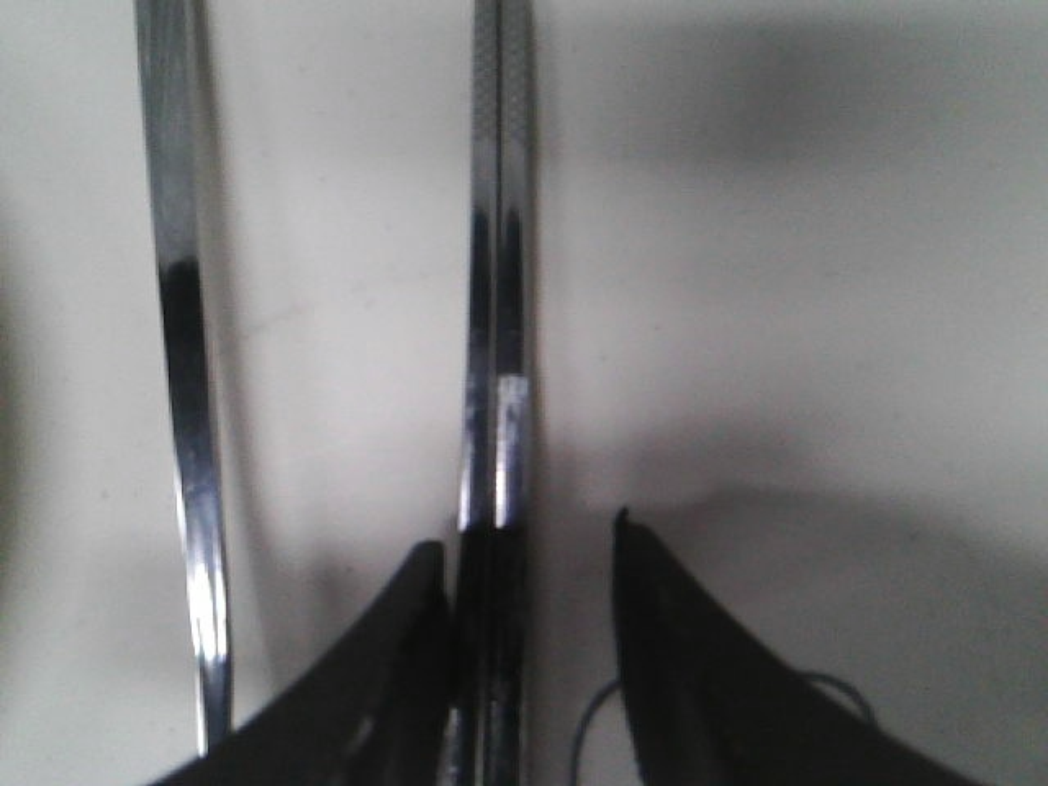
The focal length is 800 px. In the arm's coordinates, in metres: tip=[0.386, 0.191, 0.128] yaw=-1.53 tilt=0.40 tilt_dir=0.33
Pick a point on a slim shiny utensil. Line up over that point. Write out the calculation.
Slim shiny utensil: pixel (485, 736)
Where the gripper would land: (547, 578)
Offset right in the picture ≈ -0.010 m
Offset up in the picture ≈ -0.024 m
Picture right, in the arm's axes = (cos(yaw), sin(yaw)) = (cos(-1.53), sin(-1.53)) = (0.041, -0.999)
Picture up, in the arm's axes = (-sin(yaw), cos(yaw)) = (0.999, 0.041)
Move = offset right · picture right + offset up · picture up = -0.010 · (0.041, -0.999) + (-0.024) · (0.999, 0.041) = (-0.024, 0.009) m
Goal = tip + move = (0.386, 0.191) + (-0.024, 0.009) = (0.362, 0.200) m
Distance to move = √((-0.024)² + 0.009²) = 0.026 m
Lined up before the move (within 0.02 m)? 0.026 ≥ 0.02, so no
